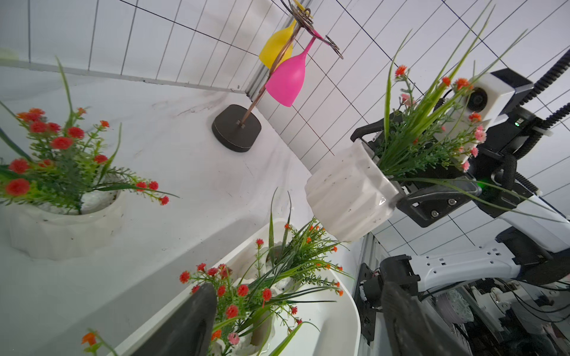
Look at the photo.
how wide would u say the pot at (353, 197) is
Tell me briefly.

Best guess: 8.1 centimeters.

How far away from the viewer does the pot at (353, 197) sit? Tell me briefly.

The pot at (353, 197) sits about 20.3 centimeters away.

Let me check the distance from the pot at (353, 197) to the sixth potted gypsophila at (64, 184). Tell me briefly.

My estimate is 24.8 centimeters.

